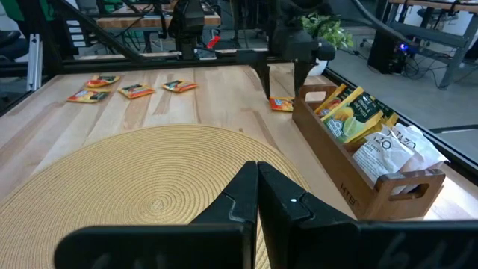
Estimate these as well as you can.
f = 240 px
### The spot at pixel [438, 18] is less than 100cm from camera, true?
No.

### Check whether the distance from the camera to the spot at pixel [13, 164] is below 20cm.
No.

### If I drew a straight line from the sachet @ [281, 104] to the spot at pixel [44, 218], how long would it be? Give it in centimeters. Leave out the unit.
43.0

### Estimate depth: the sachet @ [281, 104]. Give it in centimeters. Leave out the unit.
51.9

### Give me the depth of the spot at pixel [379, 66]. Give it in centimeters. Leave out the unit.
346.6

### Report the depth value at the spot at pixel [24, 84]. Give it in centimeters. Leave out the unit.
61.1

### depth of the spot at pixel [291, 22]
Give it in centimeters. Leave out the unit.
41.4

